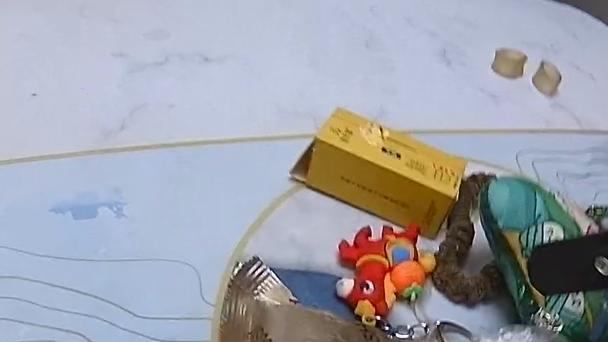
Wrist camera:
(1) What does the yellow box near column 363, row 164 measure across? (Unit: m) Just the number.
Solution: 0.041
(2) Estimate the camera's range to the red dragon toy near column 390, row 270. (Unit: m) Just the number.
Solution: 0.224
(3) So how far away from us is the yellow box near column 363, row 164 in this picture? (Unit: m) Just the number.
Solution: 0.244
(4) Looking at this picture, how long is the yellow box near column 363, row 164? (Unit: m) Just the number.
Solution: 0.071
